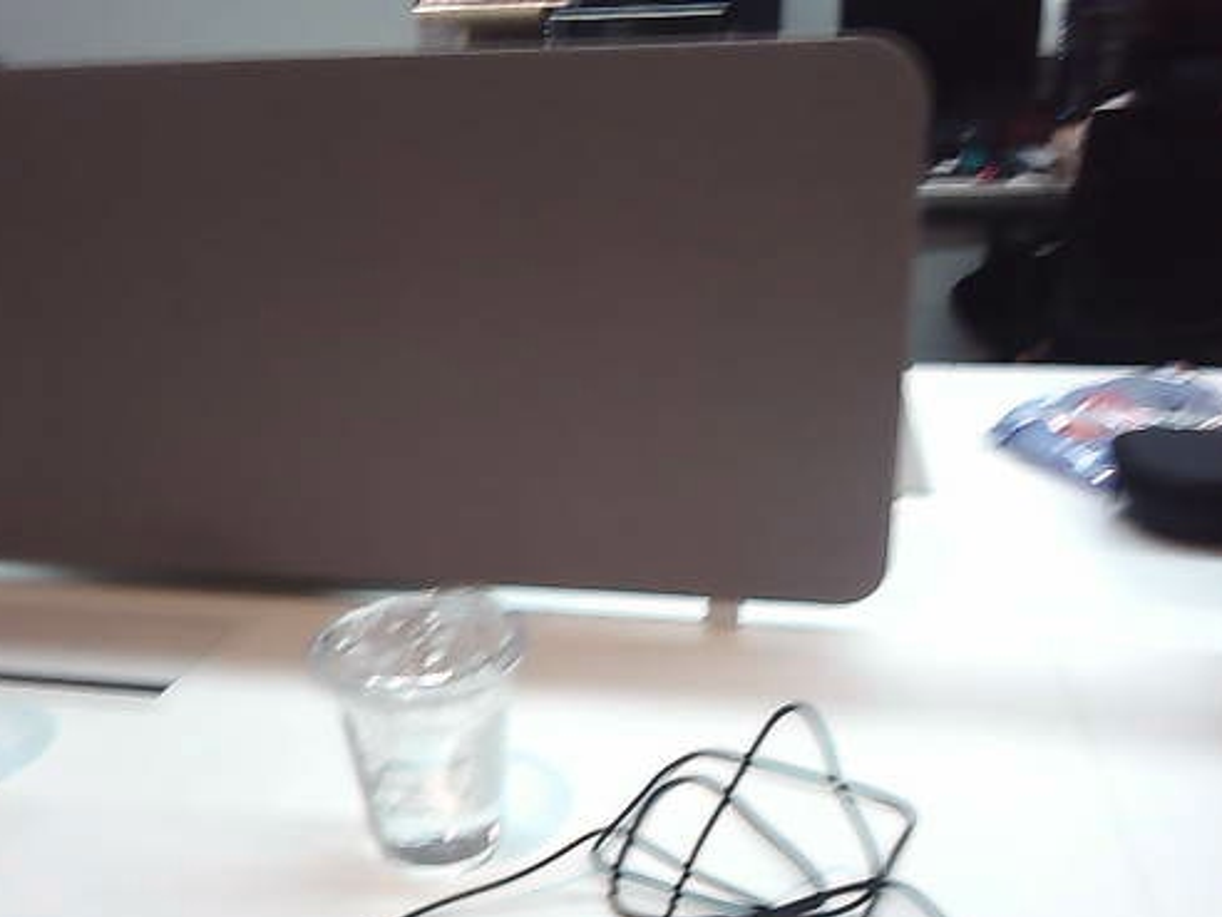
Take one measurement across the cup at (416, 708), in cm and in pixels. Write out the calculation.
True span: about 12.2 cm
Edge pixels: (416, 595), (416, 866)
Span in pixels = 866 - 595 = 271 px
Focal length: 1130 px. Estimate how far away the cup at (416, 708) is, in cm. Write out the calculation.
Distance from the camera = focal length * true span / span in pixels = 1130 * 12.2 / 271 = 50.9 cm
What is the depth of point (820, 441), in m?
0.651
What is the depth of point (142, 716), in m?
0.649
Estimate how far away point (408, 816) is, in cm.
49.2
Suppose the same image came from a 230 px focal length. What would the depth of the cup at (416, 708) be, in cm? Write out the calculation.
Distance from the camera = focal length * true span / span in pixels = 230 * 12.2 / 271 = 10.4 cm
